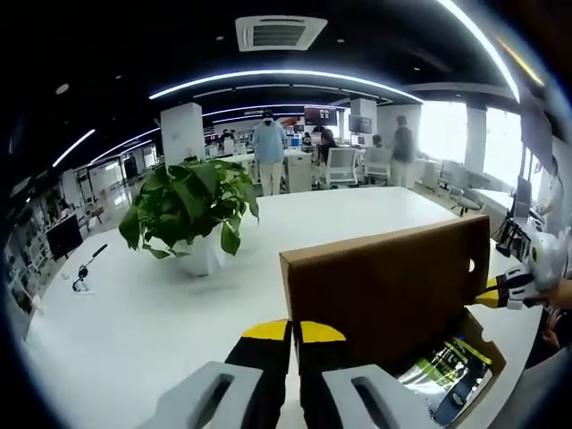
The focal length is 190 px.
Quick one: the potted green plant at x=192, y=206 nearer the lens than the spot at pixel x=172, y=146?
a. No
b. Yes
b.
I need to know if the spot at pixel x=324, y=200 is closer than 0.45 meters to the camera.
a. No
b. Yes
a.
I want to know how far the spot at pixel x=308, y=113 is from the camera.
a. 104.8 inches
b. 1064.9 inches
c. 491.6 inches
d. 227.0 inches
a.
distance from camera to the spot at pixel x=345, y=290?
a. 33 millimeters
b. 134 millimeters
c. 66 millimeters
b.
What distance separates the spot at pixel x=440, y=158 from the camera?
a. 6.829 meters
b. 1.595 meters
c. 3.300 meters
c.
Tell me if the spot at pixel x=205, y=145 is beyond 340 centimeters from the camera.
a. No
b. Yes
b.
